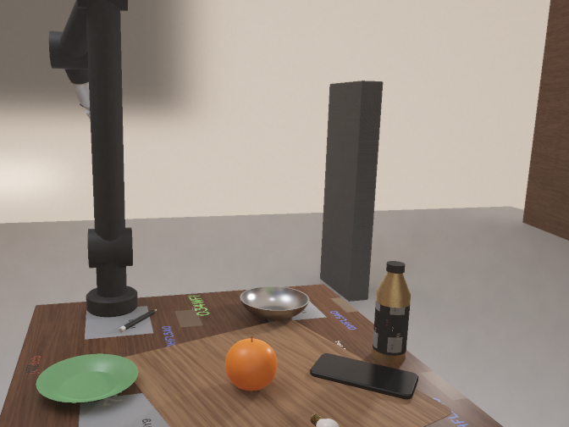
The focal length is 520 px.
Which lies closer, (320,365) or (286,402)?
(286,402)

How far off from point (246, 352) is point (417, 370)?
30.0cm

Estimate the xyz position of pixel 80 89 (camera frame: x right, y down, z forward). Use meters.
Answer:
(-0.470, -0.286, 1.184)

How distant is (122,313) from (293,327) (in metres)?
0.344

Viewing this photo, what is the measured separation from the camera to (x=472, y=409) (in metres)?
0.769

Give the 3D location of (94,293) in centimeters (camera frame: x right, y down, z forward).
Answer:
(-39.2, 16.5, 105.8)

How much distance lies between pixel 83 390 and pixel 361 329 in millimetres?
525

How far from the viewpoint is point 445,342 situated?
2609 millimetres

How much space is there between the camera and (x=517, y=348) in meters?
2.583

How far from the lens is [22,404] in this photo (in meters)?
0.715

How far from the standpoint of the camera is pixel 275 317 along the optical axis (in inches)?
40.26

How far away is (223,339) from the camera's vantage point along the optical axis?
0.955m

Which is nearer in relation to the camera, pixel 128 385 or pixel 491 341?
pixel 128 385

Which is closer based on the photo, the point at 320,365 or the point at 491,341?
the point at 320,365

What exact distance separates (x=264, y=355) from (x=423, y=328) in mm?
2177

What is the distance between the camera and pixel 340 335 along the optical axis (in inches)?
39.37

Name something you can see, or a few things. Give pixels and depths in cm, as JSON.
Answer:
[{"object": "phone", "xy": [366, 375], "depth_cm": 83.2}, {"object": "plate", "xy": [86, 378], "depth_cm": 78.6}, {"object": "bottle", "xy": [391, 316], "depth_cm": 88.0}, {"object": "pen", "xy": [136, 320], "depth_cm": 100.0}]

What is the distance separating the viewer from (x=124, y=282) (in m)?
1.060
